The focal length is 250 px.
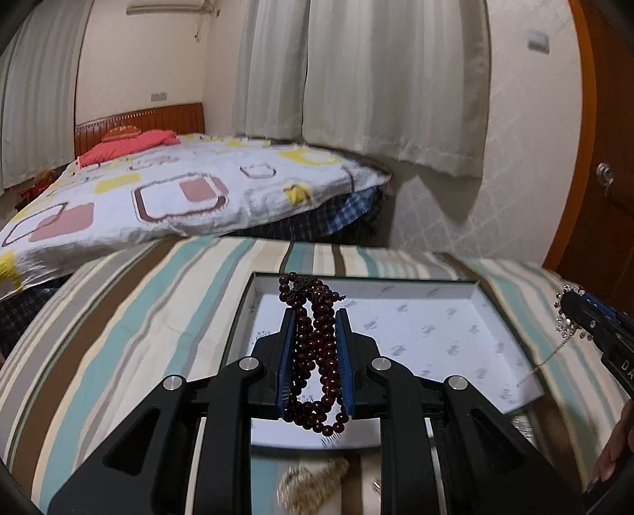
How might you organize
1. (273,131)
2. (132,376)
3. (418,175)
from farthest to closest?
1. (273,131)
2. (418,175)
3. (132,376)

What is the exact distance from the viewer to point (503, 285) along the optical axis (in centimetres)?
35.8

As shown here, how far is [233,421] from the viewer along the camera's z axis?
4.9 centimetres

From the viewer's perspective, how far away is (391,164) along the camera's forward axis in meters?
0.954

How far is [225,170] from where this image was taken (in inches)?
28.60

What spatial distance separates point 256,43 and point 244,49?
16.8 cm

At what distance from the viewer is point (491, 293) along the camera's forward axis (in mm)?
340

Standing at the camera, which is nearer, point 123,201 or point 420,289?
point 420,289

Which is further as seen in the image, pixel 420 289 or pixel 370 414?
pixel 420 289

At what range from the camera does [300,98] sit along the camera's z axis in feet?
3.619

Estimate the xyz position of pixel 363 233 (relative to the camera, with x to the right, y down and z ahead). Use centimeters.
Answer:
(20.7, -10.7, 111.0)

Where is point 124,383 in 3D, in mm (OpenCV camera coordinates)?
(-195, 129, 172)

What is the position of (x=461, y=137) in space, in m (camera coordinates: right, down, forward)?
(0.456, -0.379, 0.629)

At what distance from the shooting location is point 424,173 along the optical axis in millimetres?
867

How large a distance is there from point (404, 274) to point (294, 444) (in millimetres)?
287

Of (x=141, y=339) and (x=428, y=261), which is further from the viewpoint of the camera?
(x=428, y=261)

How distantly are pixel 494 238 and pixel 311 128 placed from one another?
3.133ft

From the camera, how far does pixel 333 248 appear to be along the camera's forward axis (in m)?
0.479

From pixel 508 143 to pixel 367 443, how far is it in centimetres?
91.1

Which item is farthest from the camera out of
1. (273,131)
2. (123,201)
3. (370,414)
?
(273,131)

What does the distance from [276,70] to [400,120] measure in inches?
28.64

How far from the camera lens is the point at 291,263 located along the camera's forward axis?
388 millimetres

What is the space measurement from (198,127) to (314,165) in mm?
2014
